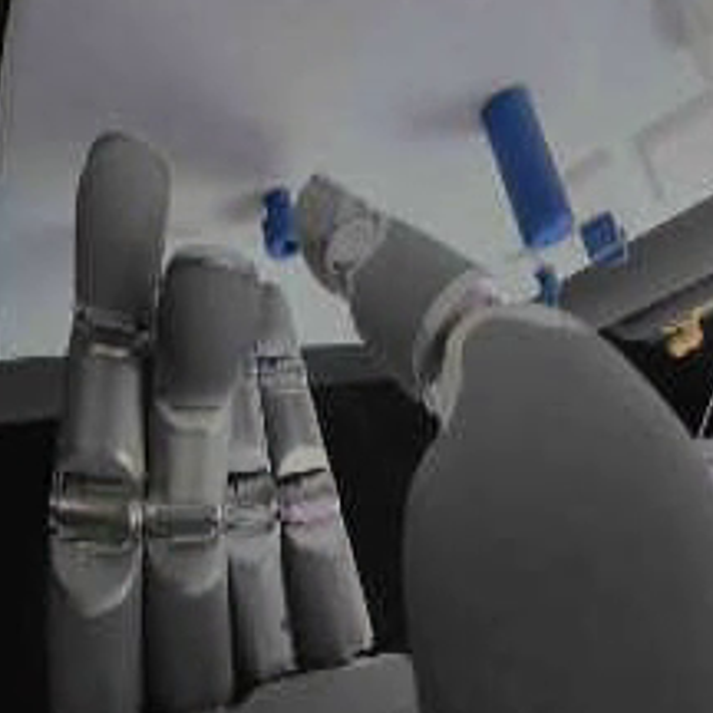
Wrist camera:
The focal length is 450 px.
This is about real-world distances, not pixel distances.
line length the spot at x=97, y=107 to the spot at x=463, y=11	3.5 inches.
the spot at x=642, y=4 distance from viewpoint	4.2 inches.
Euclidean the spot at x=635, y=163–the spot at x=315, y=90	7.0 inches.
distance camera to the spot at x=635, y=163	7.7 inches.
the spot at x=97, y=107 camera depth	3.4 inches.
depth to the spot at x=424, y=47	4.2 inches.
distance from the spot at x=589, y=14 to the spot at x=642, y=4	0.8 inches.
